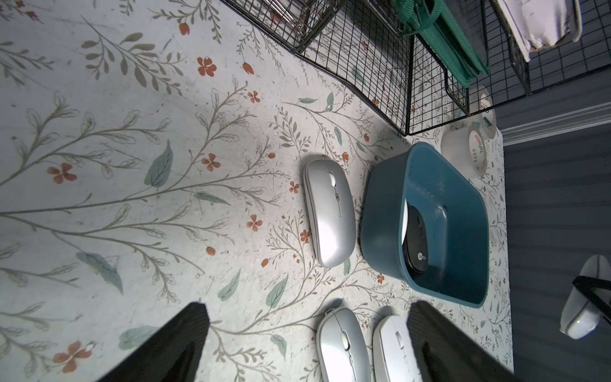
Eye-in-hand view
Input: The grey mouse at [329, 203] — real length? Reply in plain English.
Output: Probably 4.2 inches.
